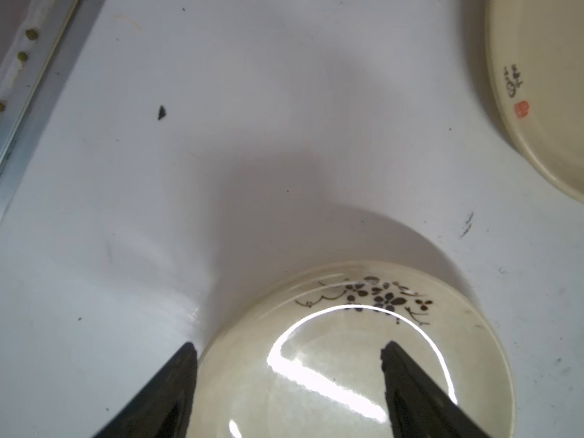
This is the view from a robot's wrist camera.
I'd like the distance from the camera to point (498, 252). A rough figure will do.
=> 12 centimetres
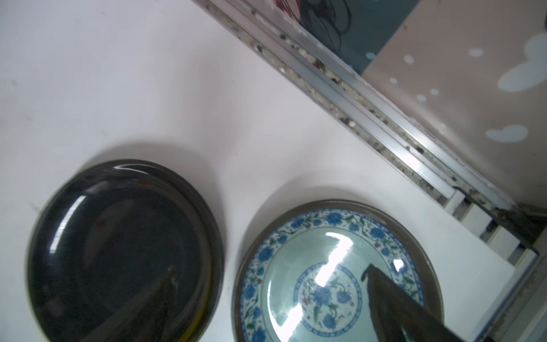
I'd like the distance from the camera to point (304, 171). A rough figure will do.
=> 16 centimetres
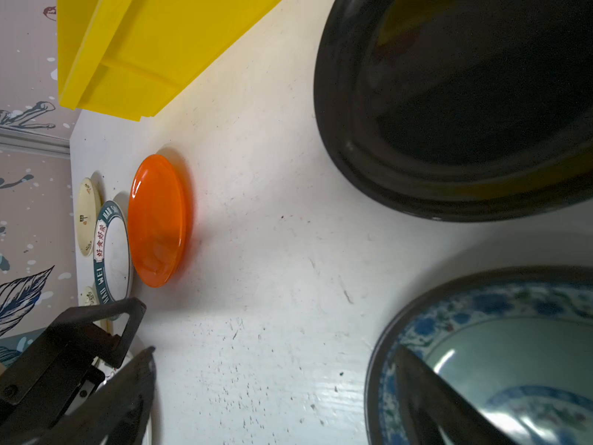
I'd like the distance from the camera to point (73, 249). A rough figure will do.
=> 65 centimetres
